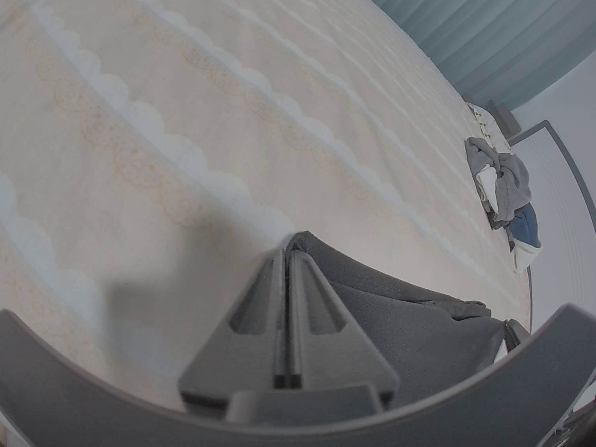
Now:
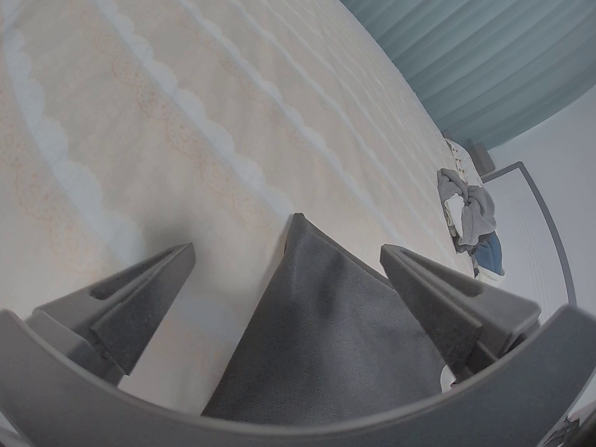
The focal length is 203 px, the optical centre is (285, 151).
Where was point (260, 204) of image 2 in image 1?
[246, 234]
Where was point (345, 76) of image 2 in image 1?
[350, 48]
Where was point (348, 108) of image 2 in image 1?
[358, 84]
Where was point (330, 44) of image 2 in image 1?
[327, 14]
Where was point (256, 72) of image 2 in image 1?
[233, 60]
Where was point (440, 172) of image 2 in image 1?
[468, 142]
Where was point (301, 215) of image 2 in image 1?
[306, 233]
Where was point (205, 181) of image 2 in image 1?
[169, 216]
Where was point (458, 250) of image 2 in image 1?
[493, 226]
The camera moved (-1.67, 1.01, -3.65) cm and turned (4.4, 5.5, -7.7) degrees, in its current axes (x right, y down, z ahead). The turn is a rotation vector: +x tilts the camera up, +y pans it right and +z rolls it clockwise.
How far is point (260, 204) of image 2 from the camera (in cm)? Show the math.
Match in image 1: (246, 234)
Lens distortion: small
With the camera's turn undone = (246, 234) rotated by (-4.4, -5.5, 7.7) degrees = (211, 248)
Parallax in x = 211 - 260 = -49 px
Pixels from centre = 211 - 285 = -74 px
Depth = (focal length × move right - pixels from centre × move ahead) / parallax = (203 × (-1.67) - (-74) × (-3.65)) / (-49) = (-339.01 - 270.1) / (-49) = -609.11 / (-49) = 12.4 cm
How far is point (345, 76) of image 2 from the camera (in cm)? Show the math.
Match in image 1: (350, 48)
Lens distortion: too large to triangulate
Depth ≈ 32.0 cm
